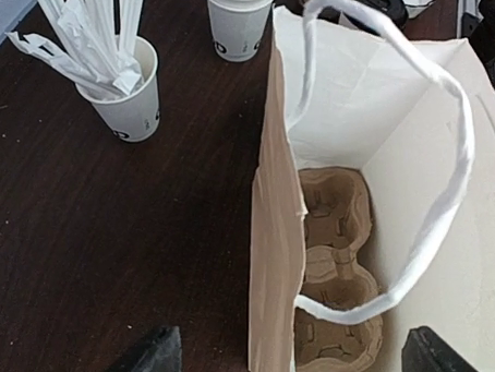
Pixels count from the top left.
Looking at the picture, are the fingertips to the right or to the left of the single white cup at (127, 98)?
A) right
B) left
A) right
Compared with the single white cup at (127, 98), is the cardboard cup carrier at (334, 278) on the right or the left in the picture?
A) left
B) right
B) right
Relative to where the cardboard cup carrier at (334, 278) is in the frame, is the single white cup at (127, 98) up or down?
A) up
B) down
A) up
